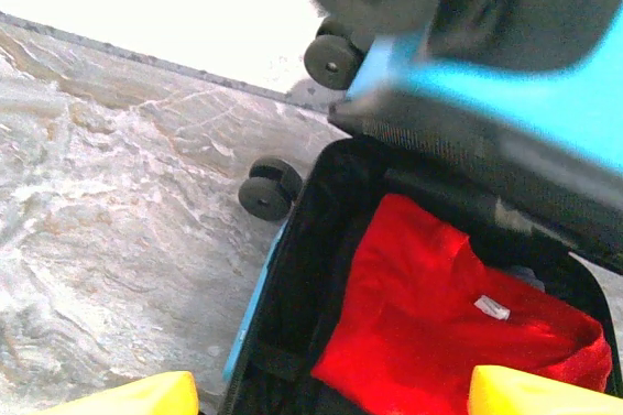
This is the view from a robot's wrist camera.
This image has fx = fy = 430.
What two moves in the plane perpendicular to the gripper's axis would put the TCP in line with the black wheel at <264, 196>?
7 cm left / 9 cm down
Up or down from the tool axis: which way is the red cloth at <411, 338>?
down
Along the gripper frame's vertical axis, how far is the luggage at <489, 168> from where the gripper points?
2 cm up
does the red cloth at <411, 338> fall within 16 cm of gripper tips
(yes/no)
no
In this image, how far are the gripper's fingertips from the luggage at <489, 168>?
11 cm
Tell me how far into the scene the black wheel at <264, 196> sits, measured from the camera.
44 cm
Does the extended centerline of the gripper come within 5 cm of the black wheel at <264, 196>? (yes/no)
no
